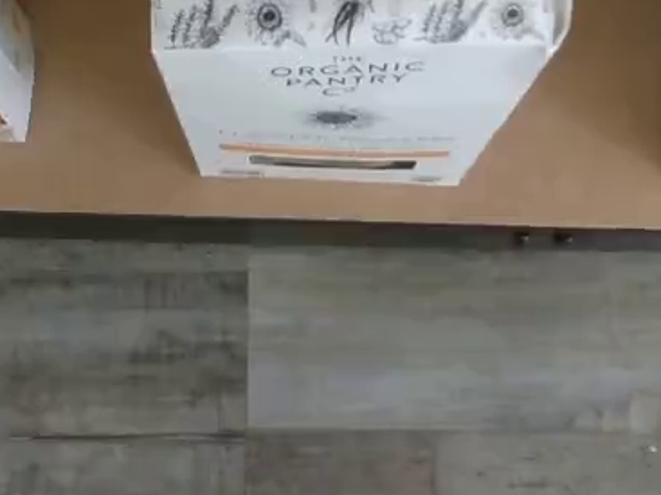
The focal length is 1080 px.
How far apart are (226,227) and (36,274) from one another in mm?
104

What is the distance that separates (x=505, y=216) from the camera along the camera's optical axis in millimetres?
507

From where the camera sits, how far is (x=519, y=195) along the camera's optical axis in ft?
1.67

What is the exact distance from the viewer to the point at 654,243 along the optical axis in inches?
22.48

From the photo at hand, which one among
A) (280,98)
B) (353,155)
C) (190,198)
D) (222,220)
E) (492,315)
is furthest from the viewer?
(492,315)

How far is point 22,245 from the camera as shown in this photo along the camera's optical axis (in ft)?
1.86

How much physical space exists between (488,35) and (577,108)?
0.20 meters

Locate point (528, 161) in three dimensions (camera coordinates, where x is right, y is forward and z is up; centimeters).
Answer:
(9.1, 50.9, 3.9)

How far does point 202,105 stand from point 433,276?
0.745 feet

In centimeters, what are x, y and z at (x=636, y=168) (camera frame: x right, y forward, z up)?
(13.9, 51.0, 3.6)

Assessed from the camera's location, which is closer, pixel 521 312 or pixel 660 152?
pixel 660 152

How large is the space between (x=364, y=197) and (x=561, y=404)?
0.16 meters

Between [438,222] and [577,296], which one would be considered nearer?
[438,222]

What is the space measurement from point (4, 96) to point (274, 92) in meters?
0.15

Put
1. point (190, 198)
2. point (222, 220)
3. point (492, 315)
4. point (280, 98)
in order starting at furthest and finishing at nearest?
point (492, 315)
point (222, 220)
point (190, 198)
point (280, 98)

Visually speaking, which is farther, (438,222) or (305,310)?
(305,310)

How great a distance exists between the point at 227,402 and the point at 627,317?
0.21 meters

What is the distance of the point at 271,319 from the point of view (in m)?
0.57

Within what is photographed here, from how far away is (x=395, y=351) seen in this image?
56.5cm

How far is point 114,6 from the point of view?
51.2 cm

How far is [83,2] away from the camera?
20.14 inches

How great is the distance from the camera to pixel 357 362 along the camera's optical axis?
56.4 centimetres

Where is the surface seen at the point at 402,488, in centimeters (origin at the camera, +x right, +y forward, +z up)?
(3.7, 55.4, -12.3)
